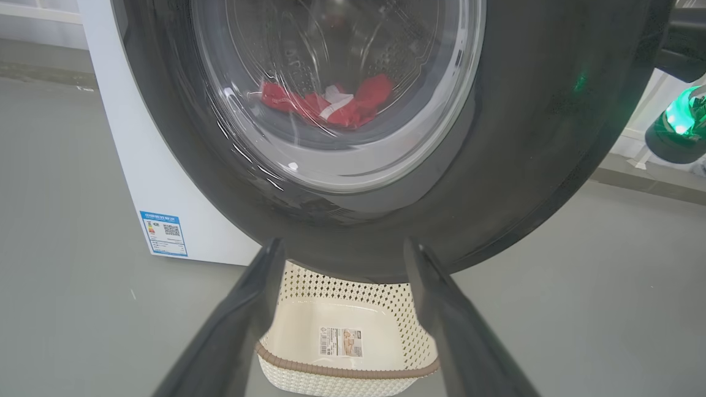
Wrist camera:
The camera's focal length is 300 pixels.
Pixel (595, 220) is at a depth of 106 centimeters.
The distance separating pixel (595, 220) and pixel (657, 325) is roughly 42 centimeters.
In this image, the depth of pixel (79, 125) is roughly 87 centimeters.
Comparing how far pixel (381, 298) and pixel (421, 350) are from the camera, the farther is pixel (381, 298).
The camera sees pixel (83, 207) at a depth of 66 centimeters.
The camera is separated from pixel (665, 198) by 131 centimeters.
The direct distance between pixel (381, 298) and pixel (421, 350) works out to 14 centimeters.
